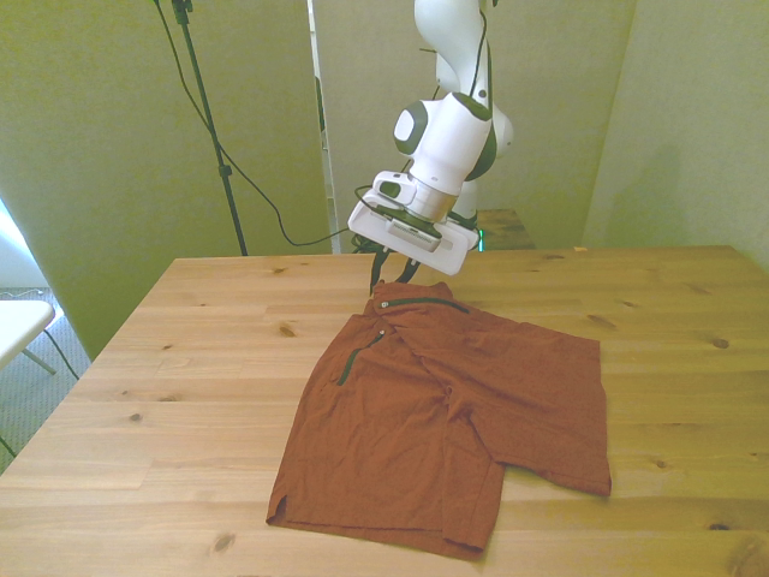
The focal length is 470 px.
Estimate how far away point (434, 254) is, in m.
0.767
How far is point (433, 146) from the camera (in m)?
0.681
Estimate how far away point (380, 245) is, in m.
0.781
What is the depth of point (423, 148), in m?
0.698
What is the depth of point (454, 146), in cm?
66.9
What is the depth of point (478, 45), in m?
0.794
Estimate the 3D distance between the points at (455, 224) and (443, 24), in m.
0.332
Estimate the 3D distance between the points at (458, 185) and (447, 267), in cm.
13.6
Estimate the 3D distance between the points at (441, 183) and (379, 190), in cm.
9.6
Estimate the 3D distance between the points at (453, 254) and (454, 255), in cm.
0.3
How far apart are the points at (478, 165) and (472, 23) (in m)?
0.233
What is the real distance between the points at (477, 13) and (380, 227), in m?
0.395
